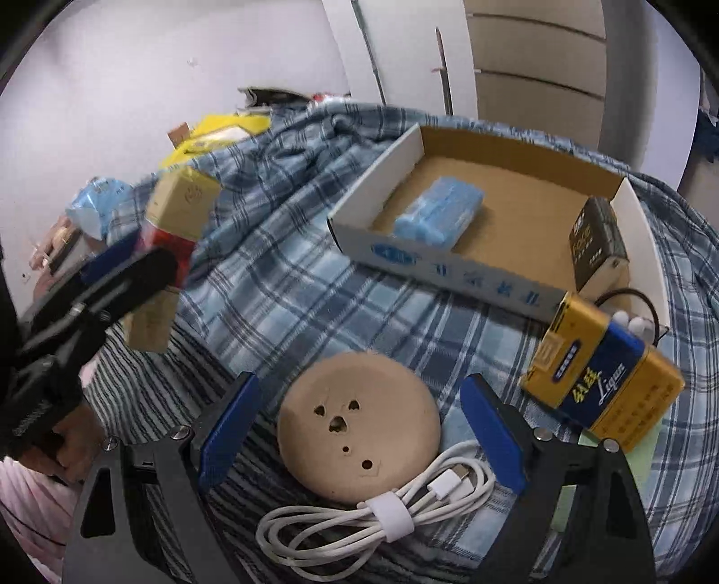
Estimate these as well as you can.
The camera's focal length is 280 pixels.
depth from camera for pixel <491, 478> 4 inches
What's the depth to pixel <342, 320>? 7 inches
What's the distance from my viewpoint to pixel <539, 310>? 6 inches
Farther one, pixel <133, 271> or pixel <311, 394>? Pixel <311, 394>
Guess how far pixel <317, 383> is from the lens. 5 inches
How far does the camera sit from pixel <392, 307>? 7 inches
